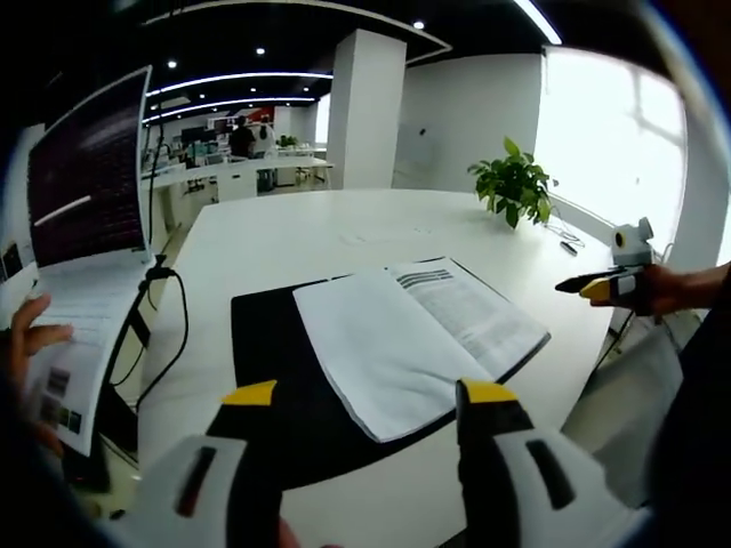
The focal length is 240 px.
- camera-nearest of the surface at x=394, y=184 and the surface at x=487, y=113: The surface at x=487, y=113
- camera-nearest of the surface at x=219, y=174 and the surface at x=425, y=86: The surface at x=219, y=174
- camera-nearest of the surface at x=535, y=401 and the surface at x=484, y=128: The surface at x=535, y=401
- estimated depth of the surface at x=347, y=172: 2.78 metres
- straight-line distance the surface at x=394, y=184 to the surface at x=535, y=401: 3.98 metres
